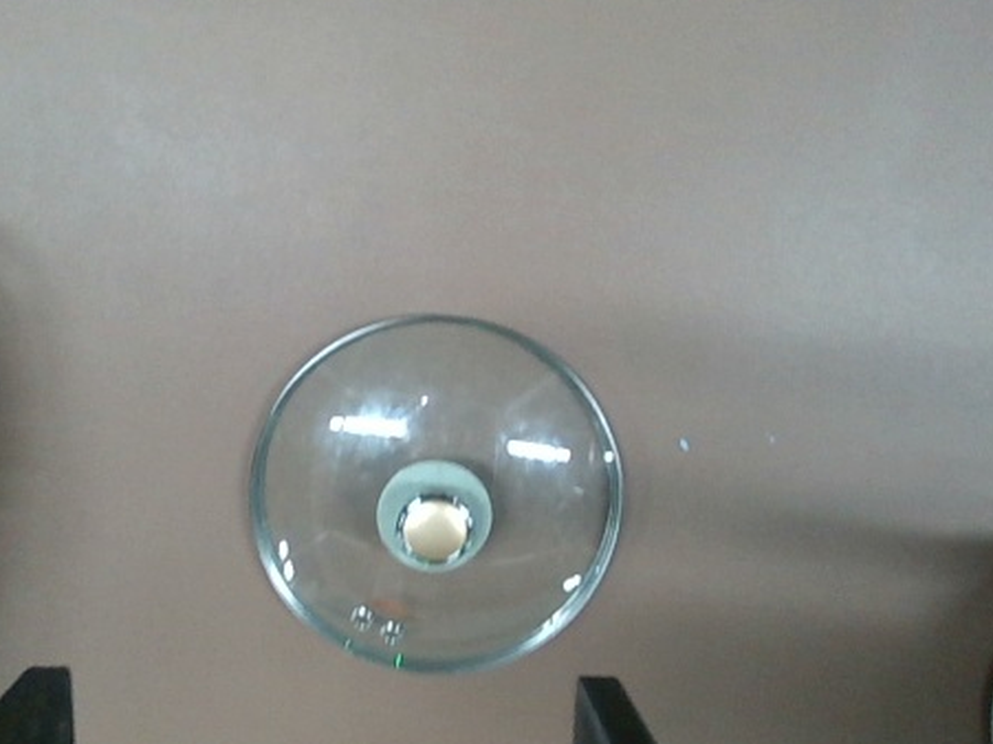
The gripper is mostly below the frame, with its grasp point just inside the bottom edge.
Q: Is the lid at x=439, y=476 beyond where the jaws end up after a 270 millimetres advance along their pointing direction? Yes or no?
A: yes
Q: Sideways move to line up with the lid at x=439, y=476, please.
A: 4.6 centimetres right
